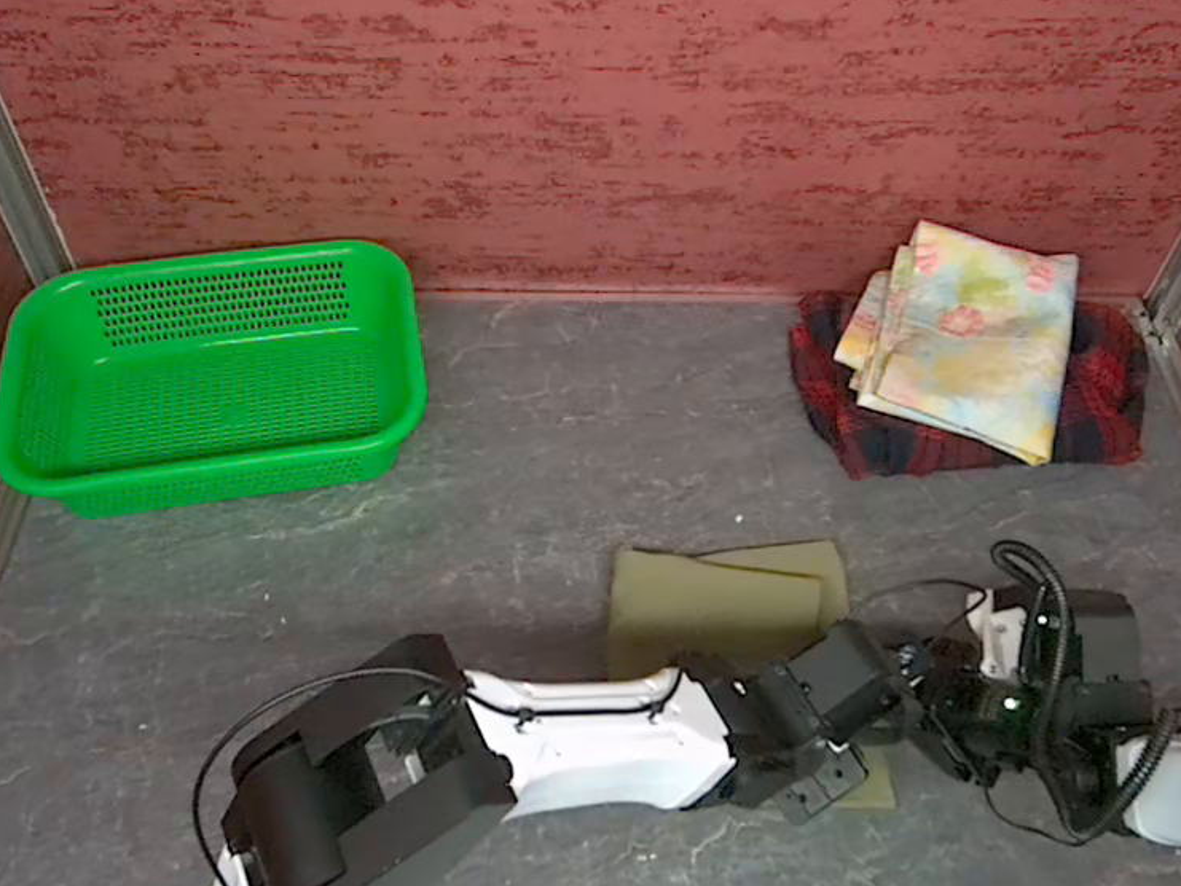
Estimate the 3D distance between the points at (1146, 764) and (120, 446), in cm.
89.7
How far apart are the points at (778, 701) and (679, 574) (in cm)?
28.1
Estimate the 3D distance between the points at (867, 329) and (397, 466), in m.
0.472
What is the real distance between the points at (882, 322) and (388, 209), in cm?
50.6
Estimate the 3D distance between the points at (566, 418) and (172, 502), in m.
0.376
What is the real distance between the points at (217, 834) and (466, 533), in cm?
32.5
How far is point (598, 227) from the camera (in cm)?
120.0
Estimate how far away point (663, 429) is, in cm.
113.5
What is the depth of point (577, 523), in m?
1.061
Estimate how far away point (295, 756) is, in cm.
52.5
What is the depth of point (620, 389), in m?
1.166
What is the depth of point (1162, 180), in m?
1.162
